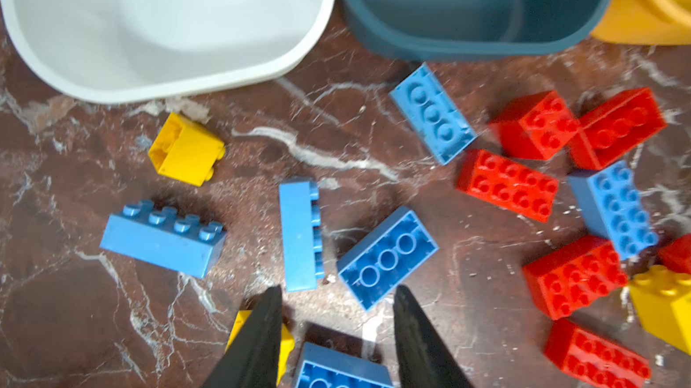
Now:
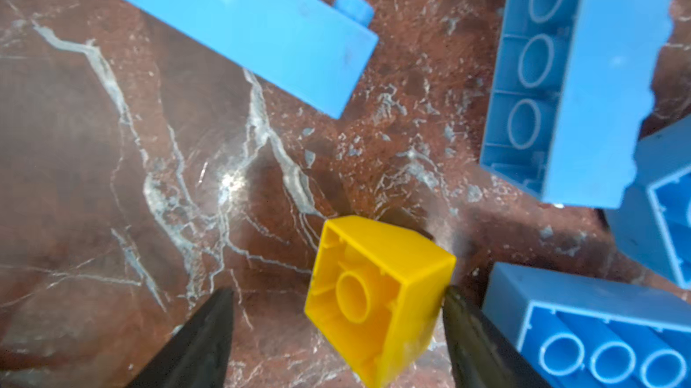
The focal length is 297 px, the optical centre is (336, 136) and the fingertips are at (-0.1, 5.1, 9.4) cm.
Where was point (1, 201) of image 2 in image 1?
[56, 340]
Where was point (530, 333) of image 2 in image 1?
[304, 376]
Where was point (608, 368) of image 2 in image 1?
out of view
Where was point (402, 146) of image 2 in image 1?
[252, 269]
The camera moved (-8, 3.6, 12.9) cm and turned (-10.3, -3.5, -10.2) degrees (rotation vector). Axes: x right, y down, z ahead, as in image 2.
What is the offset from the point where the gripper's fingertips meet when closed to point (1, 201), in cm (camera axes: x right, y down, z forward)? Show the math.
Match in image 1: (56, 340)
Lens distortion: small
Without the rotation = (56, 340) rotated by (10.3, 3.5, 10.2) degrees = (86, 219)
Disparity in x = 86 - 1 = 85 px
Pixels from centre = 86 - 336 = -250 px
Depth = (focal length * move right - pixels from centre * move ahead) / disparity = (297 * (-8) - (-250) * 12.9) / 85 = (-2376 - (-3225)) / 85 = 849 / 85 = 10.0 cm
Right of the camera = (x - centre x) * depth / focal length = (1 - 336) * 10.0 / 297 = -11.3 cm
Down from the camera = (y - centre y) * depth / focal length = (201 - 136) * 10.0 / 297 = 2.2 cm
Offset = (right, down, depth) - fingertips = (-11.3, 2.2, 10.0) - (-0.1, 5.1, 9.4) = (-11.2, -2.9, 0.6) cm
Is that point where the fingertips would close? no
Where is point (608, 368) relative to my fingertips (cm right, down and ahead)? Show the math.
Match in image 1: out of view, so can't triangulate
Estimated depth ≈ 9.0 cm
Right of the camera ≈ 8.3 cm
Down from the camera ≈ 6.6 cm
Offset = (right, down, depth) - fingertips = (8.3, 6.6, 9.0) - (-0.1, 5.1, 9.4) = (8.4, 1.5, -0.4) cm
Is that point where the fingertips would close? no
